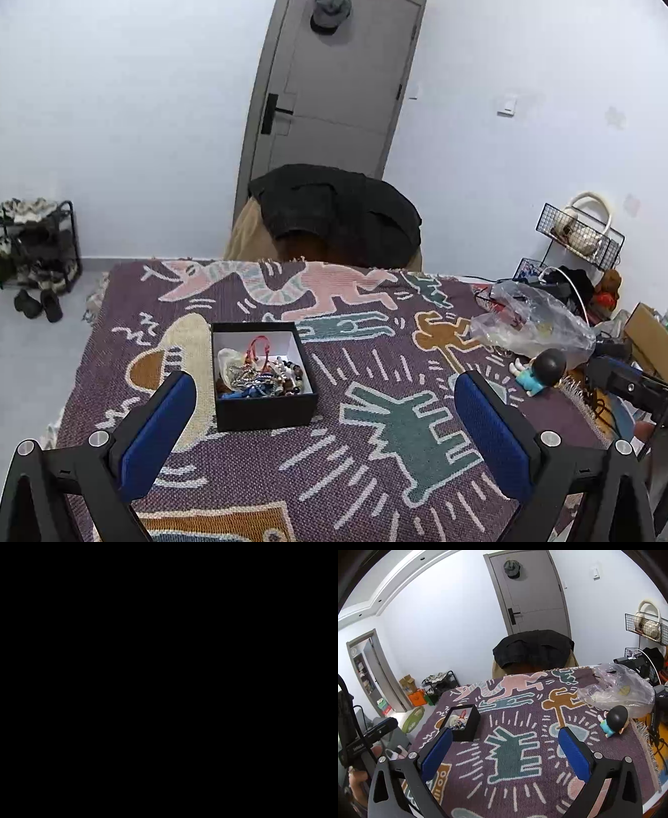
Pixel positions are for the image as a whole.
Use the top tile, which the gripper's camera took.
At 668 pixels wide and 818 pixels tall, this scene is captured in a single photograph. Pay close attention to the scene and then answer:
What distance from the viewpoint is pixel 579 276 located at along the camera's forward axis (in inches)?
27.36

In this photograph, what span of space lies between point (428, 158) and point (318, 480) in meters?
1.562

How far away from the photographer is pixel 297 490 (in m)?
0.239

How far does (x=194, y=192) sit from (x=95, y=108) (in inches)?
31.13

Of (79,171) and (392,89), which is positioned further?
(392,89)

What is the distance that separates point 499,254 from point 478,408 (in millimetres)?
1181

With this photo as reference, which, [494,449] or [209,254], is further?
[209,254]

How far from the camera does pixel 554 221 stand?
766 millimetres

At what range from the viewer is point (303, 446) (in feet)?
0.939

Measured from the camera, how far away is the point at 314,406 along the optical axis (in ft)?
0.967

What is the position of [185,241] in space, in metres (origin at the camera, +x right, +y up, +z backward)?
(-0.889, 0.184, -1.698)

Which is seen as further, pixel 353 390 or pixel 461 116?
pixel 461 116

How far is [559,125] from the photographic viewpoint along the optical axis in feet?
2.584

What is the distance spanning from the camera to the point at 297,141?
1633mm

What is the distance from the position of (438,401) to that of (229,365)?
28.2 cm

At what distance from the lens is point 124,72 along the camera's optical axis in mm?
1061

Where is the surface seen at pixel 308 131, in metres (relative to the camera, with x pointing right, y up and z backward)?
(-0.138, 0.797, -1.622)

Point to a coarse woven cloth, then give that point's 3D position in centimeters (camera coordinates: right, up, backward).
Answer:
(371,474), at (4.1, -21.3, -27.1)
